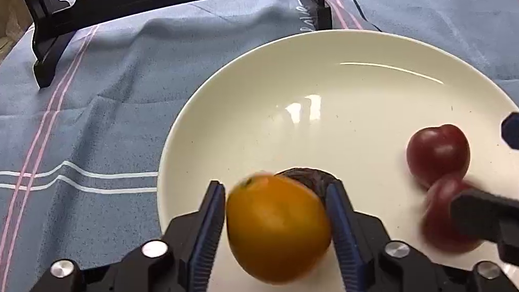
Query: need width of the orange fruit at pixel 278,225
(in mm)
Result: 34
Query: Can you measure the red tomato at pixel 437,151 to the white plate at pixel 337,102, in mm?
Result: 93
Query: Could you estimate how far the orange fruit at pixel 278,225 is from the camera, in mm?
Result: 93
